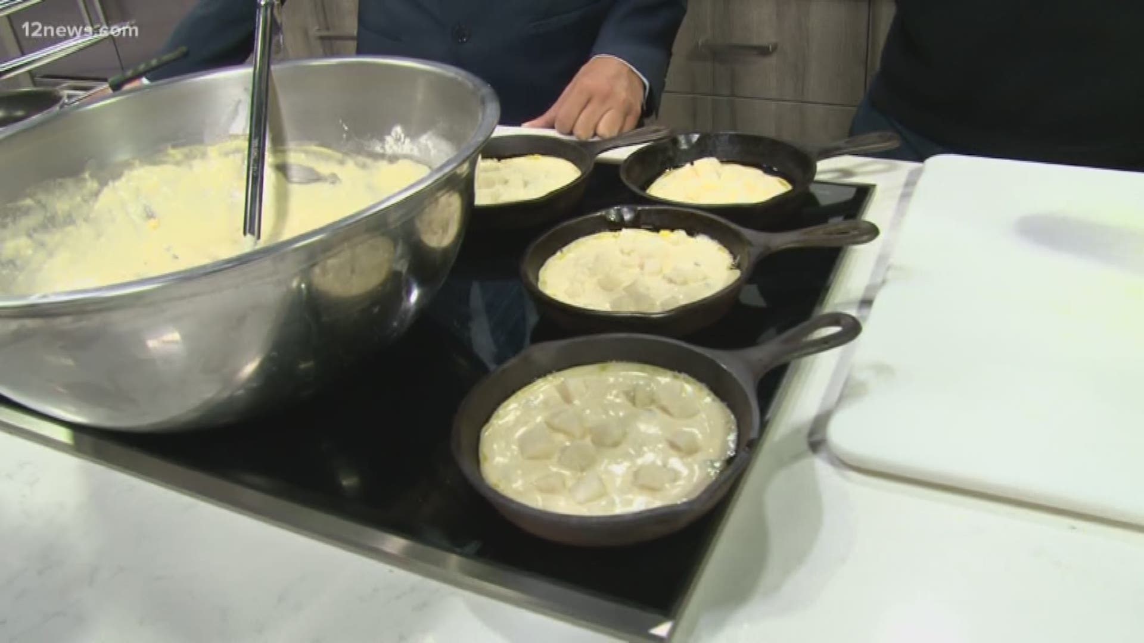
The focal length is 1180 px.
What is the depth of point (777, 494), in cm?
65.1
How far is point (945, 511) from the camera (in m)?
0.634
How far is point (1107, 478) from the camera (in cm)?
63.3
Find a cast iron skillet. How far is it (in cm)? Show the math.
Location: (644, 350)
Edges: (466, 477), (860, 330)
Apparent size = √((860 − 466)² + (477 − 330)²) = 421 px
True size ≈ 23.7 cm
Depth = focal length × true size ÷ apparent size = 1180 × 23.7 ÷ 421 = 66.4 cm
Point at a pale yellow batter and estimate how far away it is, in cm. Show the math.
Location: (606, 439)
Edges: (481, 451), (734, 428)
Apparent size = √((734 − 481)² + (451 − 428)²) = 254 px
True size ≈ 14.0 cm
Depth = focal length × true size ÷ apparent size = 1180 × 14.0 ÷ 254 = 65.0 cm
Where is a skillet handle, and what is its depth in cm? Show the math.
Location: (814, 237)
Edges: (751, 244), (880, 230)
Apparent size = √((880 − 751)² + (244 − 230)²) = 130 px
True size ≈ 8.7 cm
Depth = focal length × true size ÷ apparent size = 1180 × 8.7 ÷ 130 = 79.0 cm
